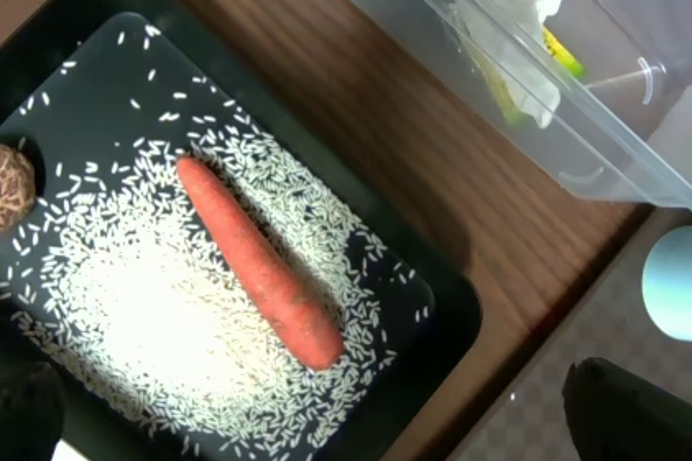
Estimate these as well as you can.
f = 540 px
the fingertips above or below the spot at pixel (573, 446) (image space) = above
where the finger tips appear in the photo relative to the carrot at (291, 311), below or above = below
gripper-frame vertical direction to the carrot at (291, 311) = down
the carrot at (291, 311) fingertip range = 18.4 centimeters
